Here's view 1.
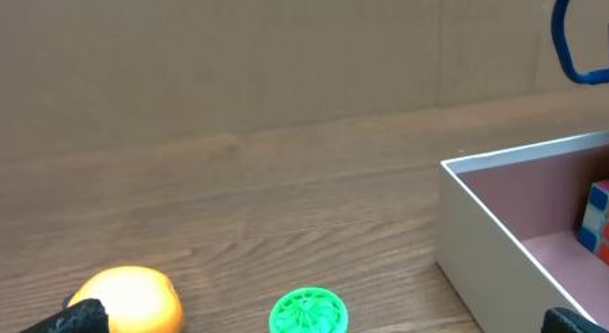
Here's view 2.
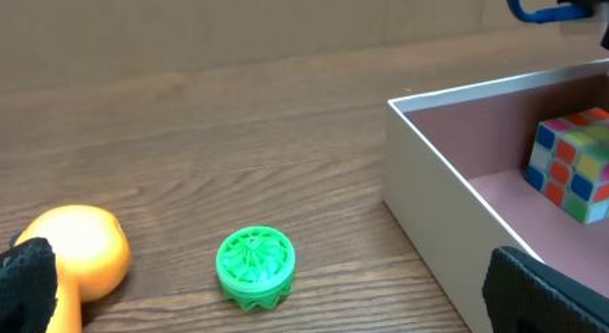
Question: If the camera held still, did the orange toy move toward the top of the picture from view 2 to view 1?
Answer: No.

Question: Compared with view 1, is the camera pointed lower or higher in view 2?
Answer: Lower.

